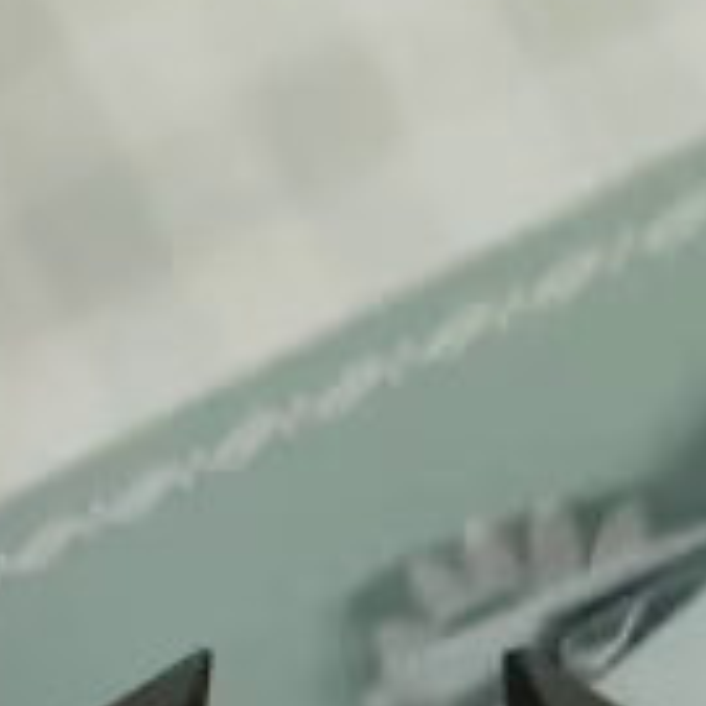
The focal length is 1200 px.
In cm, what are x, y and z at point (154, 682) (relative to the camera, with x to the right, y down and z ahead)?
(-3.0, 4.9, 17.4)

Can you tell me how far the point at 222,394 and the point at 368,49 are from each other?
116 millimetres

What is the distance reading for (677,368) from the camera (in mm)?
352

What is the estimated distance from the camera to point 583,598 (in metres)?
0.350

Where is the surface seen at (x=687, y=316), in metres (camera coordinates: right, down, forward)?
(0.098, -0.011, 0.353)

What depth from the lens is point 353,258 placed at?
0.371 meters

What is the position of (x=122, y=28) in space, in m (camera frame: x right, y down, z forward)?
(-0.073, -0.103, 0.392)

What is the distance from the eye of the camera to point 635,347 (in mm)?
354

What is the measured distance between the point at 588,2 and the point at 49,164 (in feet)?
0.572

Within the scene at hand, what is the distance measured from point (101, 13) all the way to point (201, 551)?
17.5 centimetres

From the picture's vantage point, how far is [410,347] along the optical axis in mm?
365

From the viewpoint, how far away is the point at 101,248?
15.13 inches

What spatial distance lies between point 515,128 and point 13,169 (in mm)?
161

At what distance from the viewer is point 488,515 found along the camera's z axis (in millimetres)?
355

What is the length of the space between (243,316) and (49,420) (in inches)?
2.79

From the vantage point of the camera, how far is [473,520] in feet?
1.166

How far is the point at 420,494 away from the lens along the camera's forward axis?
0.358 m

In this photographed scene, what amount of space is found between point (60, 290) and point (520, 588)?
0.565ft
